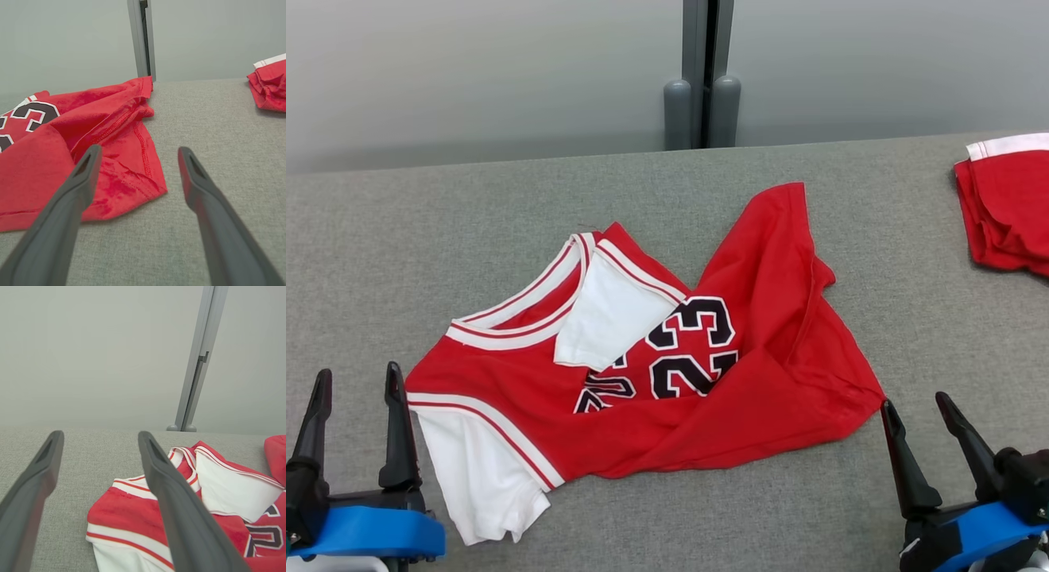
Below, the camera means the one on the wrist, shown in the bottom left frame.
Kindly provide the distance between the point at (91,523) and the point at (254,430). In cm, please. Just the number.

77

Kindly provide the distance between the point at (246,319) and the point at (120,460). In cm, please. Just the number.

58

Kindly provide the distance between the point at (20,365) and the point at (36,499). In cm, please. Just the number.

65

Camera-to-point at (36,499) range (cm)? Just the number.

6

Tell me which of the point at (91,523) and the point at (246,319) sits nearer to the lens.

point at (91,523)

Is the point at (20,365) in excess of 40cm from the lens?

Yes.

Now determine: the point at (254,430) or the point at (97,374), which is farther from the camera?

point at (254,430)

Need depth of the point at (120,460) from the camera. In cm, please. Just the number.

31

